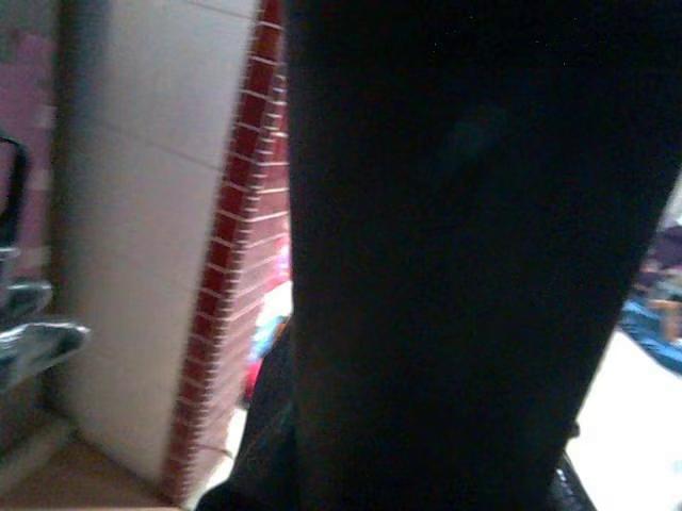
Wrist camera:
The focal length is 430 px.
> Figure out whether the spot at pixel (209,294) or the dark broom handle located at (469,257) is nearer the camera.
The dark broom handle located at (469,257) is the nearer one.
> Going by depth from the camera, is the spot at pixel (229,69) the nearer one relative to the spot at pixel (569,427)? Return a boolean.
False
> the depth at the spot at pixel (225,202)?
That's 71.2 cm.
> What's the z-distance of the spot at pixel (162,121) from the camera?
The spot at pixel (162,121) sits about 73.1 cm away.
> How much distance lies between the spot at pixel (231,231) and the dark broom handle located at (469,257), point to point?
69.1 cm or so.
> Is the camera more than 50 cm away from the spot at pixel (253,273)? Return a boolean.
True
